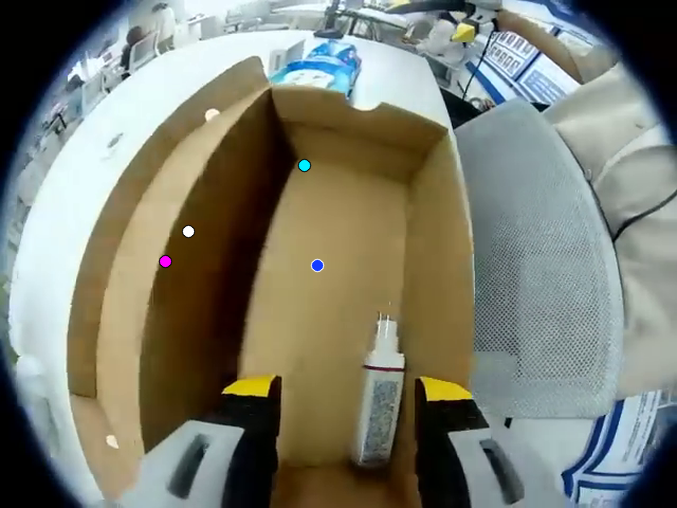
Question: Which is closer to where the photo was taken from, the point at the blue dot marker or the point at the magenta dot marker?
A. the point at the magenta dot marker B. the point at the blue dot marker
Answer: A.

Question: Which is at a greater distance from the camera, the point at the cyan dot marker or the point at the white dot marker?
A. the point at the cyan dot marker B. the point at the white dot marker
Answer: A.

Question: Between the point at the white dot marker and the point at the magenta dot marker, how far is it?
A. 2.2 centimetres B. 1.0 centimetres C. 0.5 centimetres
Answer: A.

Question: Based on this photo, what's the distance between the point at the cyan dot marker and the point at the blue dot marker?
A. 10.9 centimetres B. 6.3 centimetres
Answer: A.

